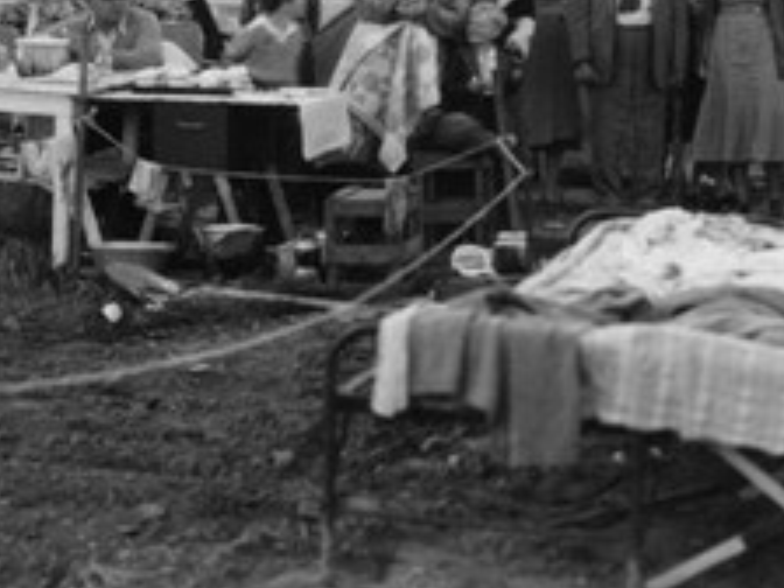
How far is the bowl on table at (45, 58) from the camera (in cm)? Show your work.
Edge pixels: (14, 55), (70, 55)
Actual size ~ 26.7 cm
Size in the image = 70 - 14 = 56 px
Focal length ~ 2070 px
Distance from the camera = focal length * actual size / size in the image = 2070 * 26.7 / 56 = 986.9 cm
